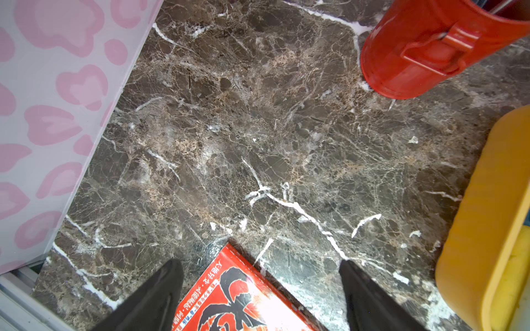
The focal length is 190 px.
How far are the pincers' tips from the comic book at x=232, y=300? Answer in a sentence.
From the end effector fingertips to the comic book at x=232, y=300 it is 157 mm.
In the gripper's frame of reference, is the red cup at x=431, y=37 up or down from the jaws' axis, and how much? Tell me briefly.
It's 104 mm up in the gripper's frame.
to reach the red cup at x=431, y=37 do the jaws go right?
Yes.
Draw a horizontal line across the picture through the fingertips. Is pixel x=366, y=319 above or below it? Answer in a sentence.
Pixel x=366, y=319 appears below the fingertips in the picture.
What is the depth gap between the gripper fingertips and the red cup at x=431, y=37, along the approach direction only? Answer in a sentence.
The gripper's remaining advance to be level with the red cup at x=431, y=37 is 94 mm.
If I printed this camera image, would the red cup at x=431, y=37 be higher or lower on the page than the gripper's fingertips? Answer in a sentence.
In the camera image, the red cup at x=431, y=37 appears higher than the gripper's fingertips.
